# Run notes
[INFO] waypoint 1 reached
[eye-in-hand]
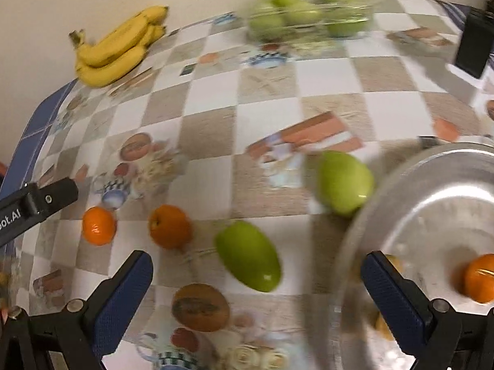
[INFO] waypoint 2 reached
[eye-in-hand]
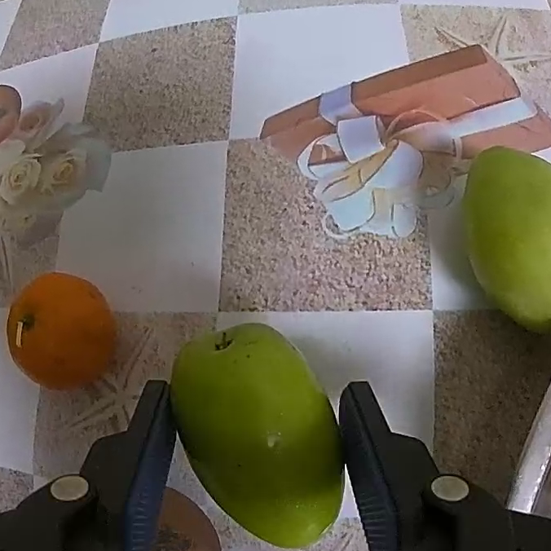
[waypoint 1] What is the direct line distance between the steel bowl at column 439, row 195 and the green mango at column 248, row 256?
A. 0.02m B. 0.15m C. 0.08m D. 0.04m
B.
